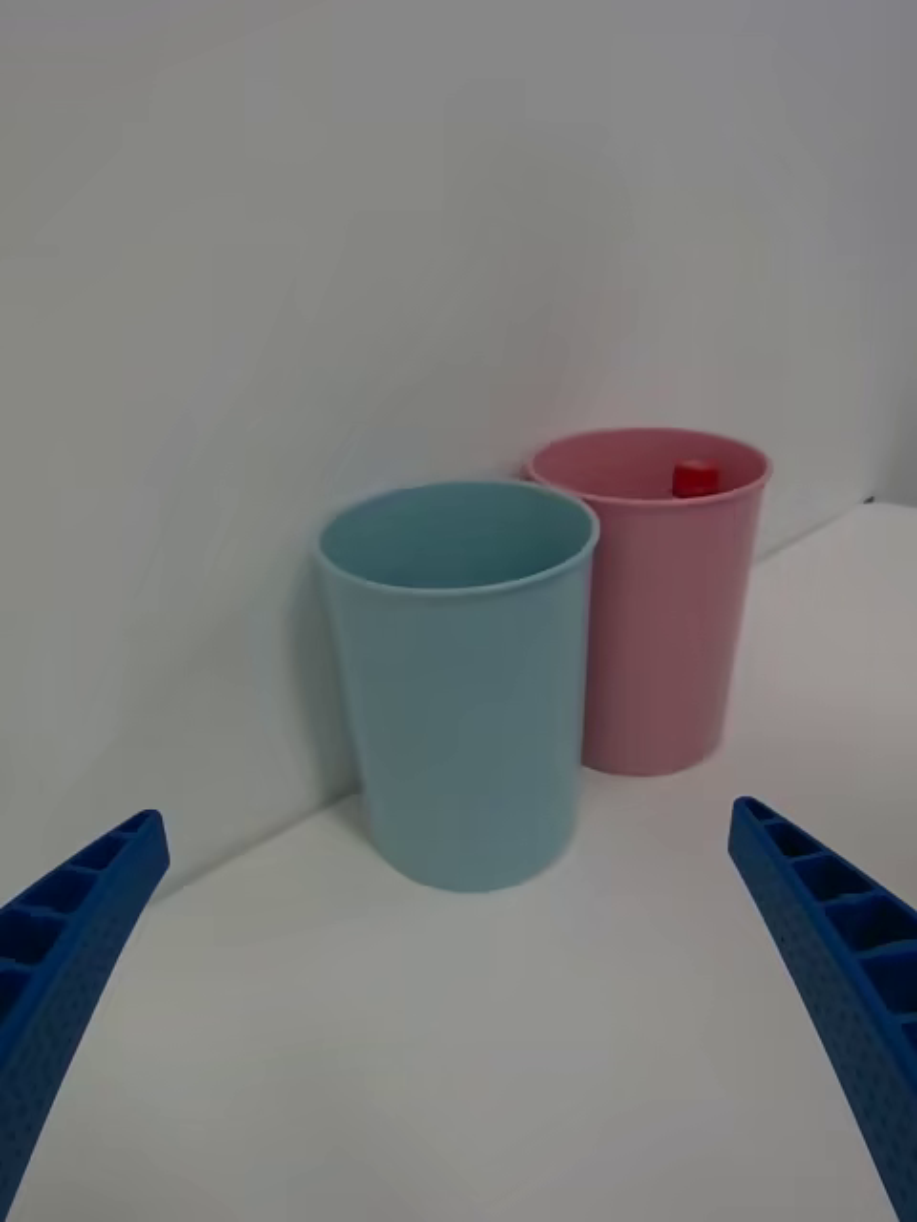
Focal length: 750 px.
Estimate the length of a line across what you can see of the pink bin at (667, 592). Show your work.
Physical size ≈ 25.8 cm
Edges: (641, 428), (704, 754)
Size in the image = √((704 - 641)² + (754 - 428)²) = 332 px
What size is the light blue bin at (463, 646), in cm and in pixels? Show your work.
Physical size ≈ 26.5 cm
Edges: (458, 484), (458, 890)
Size in the image = 890 - 484 = 406 px
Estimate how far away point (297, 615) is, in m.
0.488
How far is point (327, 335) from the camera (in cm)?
43.6
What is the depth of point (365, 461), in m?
0.480
